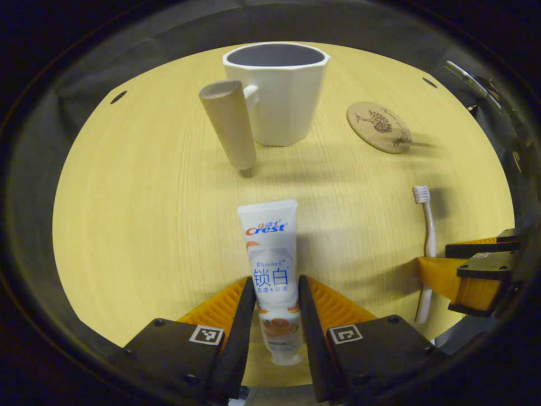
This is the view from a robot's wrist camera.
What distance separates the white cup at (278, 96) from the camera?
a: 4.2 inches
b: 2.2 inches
a: 4.2 inches
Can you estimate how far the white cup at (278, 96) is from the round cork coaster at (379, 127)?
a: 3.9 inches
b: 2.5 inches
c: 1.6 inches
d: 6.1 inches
d: 6.1 inches
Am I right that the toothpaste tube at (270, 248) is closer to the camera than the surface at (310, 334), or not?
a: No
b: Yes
a: No
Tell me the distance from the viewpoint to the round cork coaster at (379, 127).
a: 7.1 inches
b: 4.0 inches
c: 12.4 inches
a: 7.1 inches
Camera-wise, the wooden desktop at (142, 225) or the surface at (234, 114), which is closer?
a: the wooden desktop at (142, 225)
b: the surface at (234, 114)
b: the surface at (234, 114)
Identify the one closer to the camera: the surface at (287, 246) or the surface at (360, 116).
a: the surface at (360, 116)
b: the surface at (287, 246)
b: the surface at (287, 246)
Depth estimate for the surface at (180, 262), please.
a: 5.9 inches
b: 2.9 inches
a: 5.9 inches
